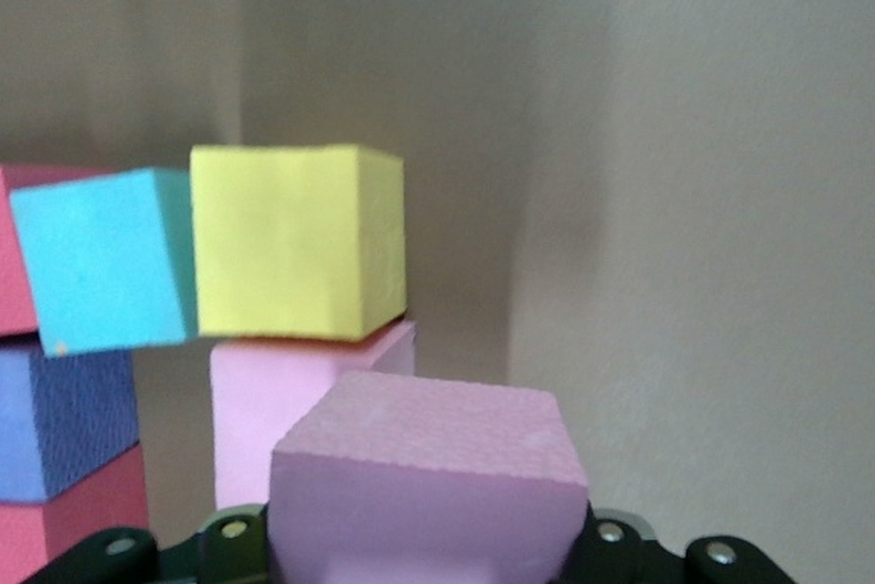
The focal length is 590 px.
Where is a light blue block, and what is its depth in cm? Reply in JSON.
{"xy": [102, 259], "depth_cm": 20.8}
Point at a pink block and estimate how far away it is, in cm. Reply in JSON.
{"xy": [426, 502], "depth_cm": 10.7}
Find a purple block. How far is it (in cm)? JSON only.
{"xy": [52, 420], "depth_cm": 22.8}
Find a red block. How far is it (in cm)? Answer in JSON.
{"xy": [46, 534], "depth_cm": 22.5}
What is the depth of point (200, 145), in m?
0.259
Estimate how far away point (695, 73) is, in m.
0.228
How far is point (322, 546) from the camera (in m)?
0.108
